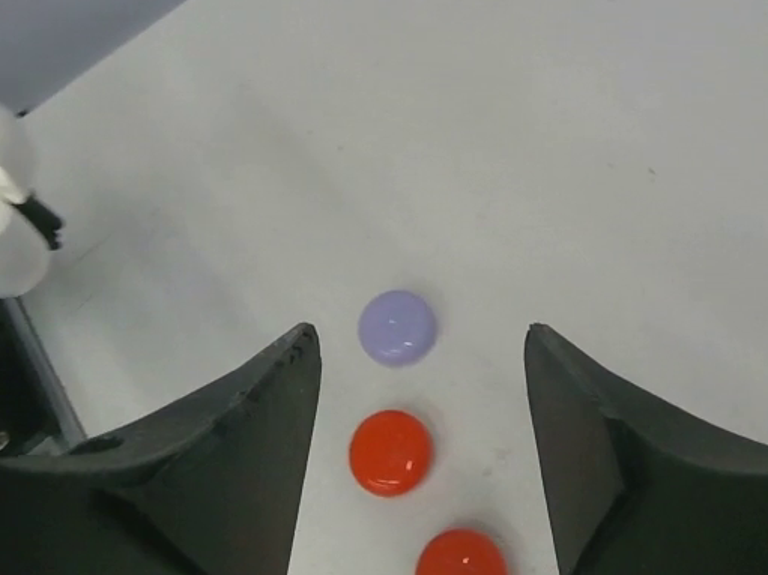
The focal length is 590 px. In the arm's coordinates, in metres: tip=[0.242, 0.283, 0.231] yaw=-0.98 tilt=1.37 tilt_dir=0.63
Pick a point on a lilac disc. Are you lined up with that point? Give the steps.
Lilac disc: pixel (399, 323)
Going straight down, the gripper lands at: (504, 469)
Offset right in the image ≈ -0.058 m
Offset up in the image ≈ 0.087 m
Image right, in the arm's axes = (cos(yaw), sin(yaw)) = (cos(-0.98), sin(-0.98)) = (0.557, -0.830)
Image up, in the arm's axes = (-sin(yaw), cos(yaw)) = (0.830, 0.557)
Move = offset right × image right + offset up × image up = -0.058 × (0.557, -0.830) + 0.087 × (0.830, 0.557) = (0.040, 0.097) m
Goal = tip + move = (0.242, 0.283) + (0.040, 0.097) = (0.282, 0.380) m
Length of the move = √(0.040² + 0.097²) = 0.105 m
Lined up (within 0.02 m)? 0.105 ≥ 0.02, so no
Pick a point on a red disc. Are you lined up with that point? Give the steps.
Red disc: pixel (462, 569)
Going straight down, the gripper lands at: (504, 469)
Offset right in the image ≈ -0.022 m
Offset up in the image ≈ -0.053 m
Image right, in the arm's axes = (cos(yaw), sin(yaw)) = (cos(-0.98), sin(-0.98)) = (0.557, -0.830)
Image up, in the arm's axes = (-sin(yaw), cos(yaw)) = (0.830, 0.557)
Move = offset right × image right + offset up × image up = -0.022 × (0.557, -0.830) + (-0.053) × (0.830, 0.557) = (-0.056, -0.011) m
Goal = tip + move = (0.242, 0.283) + (-0.056, -0.011) = (0.186, 0.272) m
Length of the move = √((-0.056)² + (-0.011)²) = 0.057 m
Lined up (within 0.02 m)? 0.057 ≥ 0.02, so no
